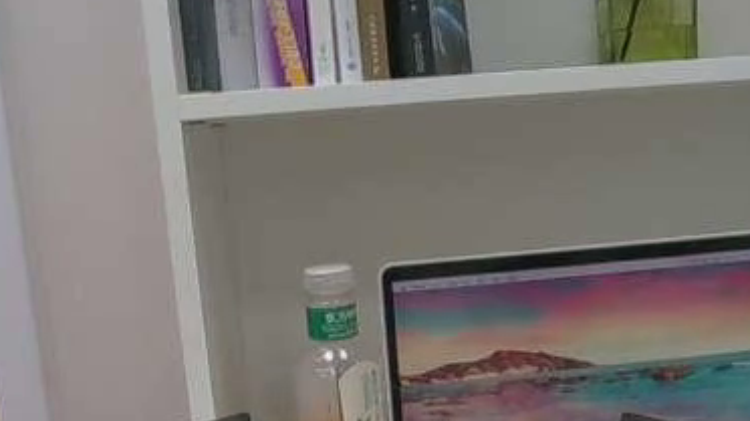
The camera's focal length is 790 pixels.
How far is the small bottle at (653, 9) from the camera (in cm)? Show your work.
Physical span ≈ 10.0 cm
Endpoints: (597, 9), (696, 9)
Span in the image = 696 - 597 = 99 px
Distance from the camera = focal length × physical span / span in the image = 790 × 10.0 / 99 = 79.8 cm
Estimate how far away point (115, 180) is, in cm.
80.9
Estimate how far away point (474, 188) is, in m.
0.844
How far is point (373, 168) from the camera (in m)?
0.831
